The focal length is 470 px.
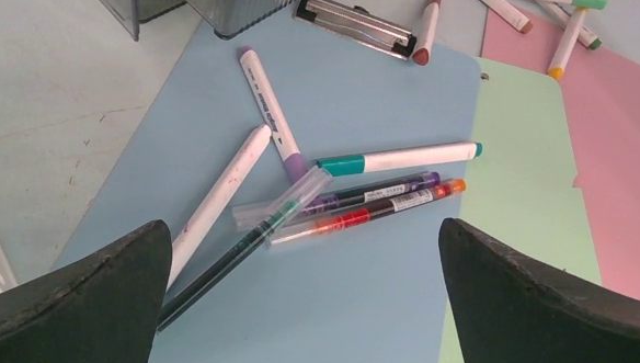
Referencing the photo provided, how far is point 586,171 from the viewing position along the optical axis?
0.380 m

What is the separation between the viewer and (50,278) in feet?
0.321

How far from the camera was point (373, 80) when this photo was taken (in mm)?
358

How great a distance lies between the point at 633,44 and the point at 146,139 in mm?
501

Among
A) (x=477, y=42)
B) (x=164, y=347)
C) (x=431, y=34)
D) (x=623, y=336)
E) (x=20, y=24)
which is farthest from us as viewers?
(x=477, y=42)

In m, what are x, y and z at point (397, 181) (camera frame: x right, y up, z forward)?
(0.051, 0.000, 0.318)

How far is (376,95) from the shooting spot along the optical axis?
13.82 inches

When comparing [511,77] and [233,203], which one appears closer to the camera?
[233,203]

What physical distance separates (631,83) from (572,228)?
0.691 feet

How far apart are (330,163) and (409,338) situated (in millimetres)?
115

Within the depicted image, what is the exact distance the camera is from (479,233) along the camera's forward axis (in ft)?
0.423

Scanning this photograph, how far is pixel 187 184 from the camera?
284mm

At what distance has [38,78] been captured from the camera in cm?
28.9

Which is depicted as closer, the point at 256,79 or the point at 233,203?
the point at 233,203

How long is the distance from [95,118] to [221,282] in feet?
0.425

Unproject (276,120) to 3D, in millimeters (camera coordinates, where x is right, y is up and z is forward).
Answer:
(-29, 41, 311)

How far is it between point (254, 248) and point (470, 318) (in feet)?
0.519

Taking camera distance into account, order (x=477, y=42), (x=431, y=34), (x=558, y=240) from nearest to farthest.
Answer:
(x=558, y=240), (x=431, y=34), (x=477, y=42)

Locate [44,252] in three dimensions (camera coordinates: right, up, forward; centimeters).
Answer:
(-14.6, -3.8, 24.4)

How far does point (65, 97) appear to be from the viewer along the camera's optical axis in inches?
11.34

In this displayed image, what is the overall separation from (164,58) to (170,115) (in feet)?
0.158

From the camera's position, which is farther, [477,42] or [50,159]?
[477,42]

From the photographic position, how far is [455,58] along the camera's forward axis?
1.271 feet
